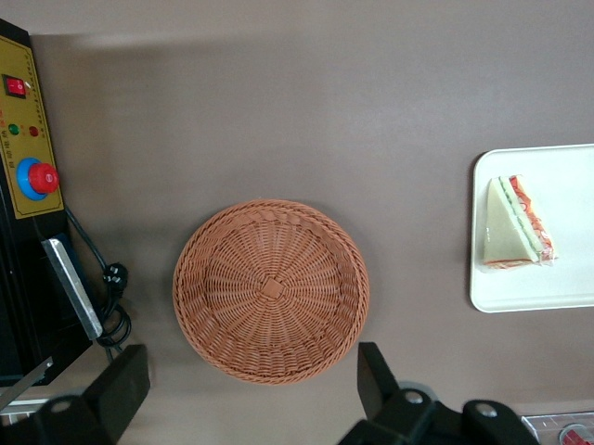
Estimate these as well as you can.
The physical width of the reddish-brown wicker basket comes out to 29 cm.
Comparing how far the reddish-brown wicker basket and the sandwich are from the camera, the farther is the reddish-brown wicker basket.
